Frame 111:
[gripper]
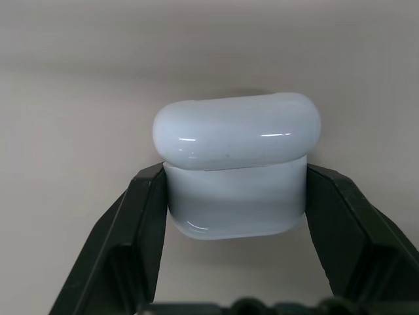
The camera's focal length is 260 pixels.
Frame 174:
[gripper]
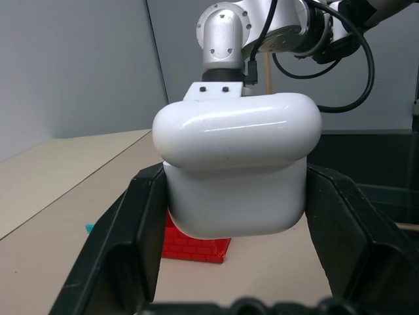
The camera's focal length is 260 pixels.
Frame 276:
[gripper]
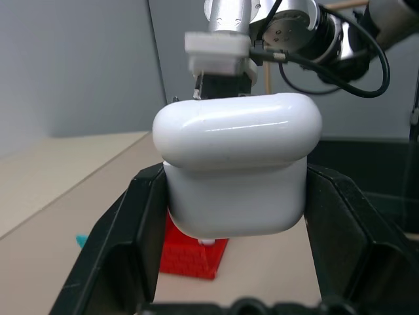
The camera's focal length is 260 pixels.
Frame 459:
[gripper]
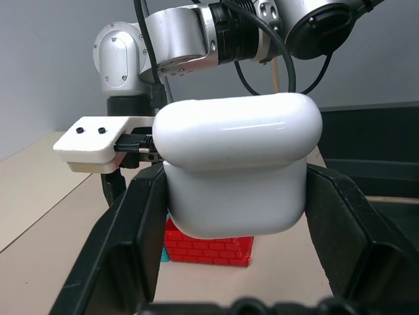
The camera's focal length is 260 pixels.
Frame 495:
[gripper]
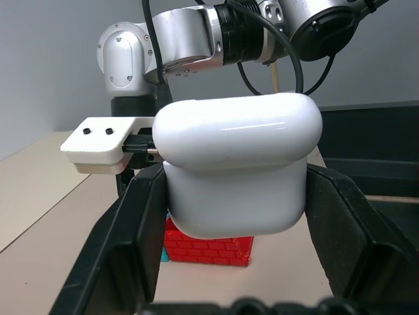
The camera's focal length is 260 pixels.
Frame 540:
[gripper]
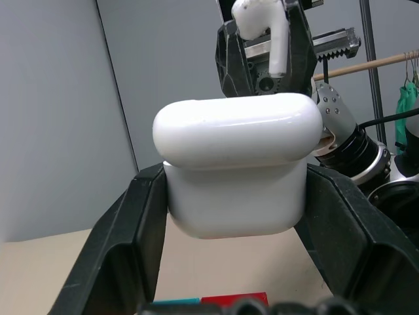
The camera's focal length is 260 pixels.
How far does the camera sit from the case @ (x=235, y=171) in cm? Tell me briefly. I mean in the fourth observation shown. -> About 8.4 cm from the camera.
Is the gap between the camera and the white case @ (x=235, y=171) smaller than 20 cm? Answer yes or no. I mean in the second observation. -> yes
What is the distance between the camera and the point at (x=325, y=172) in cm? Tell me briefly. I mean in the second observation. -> 8.0 cm from the camera.
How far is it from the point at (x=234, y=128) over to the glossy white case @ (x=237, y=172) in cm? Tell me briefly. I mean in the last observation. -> It's about 1.7 cm.
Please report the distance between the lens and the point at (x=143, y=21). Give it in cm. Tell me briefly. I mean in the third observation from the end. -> Somewhere near 21.2 cm.
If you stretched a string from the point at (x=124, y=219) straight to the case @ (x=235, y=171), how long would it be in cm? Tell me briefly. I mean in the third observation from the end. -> 3.7 cm
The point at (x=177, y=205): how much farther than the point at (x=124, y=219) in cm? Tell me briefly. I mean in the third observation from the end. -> About 2.6 cm further away.
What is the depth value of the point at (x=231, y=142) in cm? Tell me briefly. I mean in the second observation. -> Depth: 7.3 cm.
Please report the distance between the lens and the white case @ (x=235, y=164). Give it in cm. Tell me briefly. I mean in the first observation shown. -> I'd say 7.9 cm.
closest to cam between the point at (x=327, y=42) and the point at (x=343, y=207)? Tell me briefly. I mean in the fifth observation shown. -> The point at (x=343, y=207), I think.
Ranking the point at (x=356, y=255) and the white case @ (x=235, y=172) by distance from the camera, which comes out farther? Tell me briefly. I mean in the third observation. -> The white case @ (x=235, y=172), I'd say.
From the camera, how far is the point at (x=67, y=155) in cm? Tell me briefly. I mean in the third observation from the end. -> 17.0 cm, roughly.
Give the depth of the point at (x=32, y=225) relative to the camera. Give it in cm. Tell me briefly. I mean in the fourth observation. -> The depth is 36.7 cm.
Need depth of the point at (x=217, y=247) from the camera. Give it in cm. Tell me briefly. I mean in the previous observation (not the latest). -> Looks like 21.7 cm.
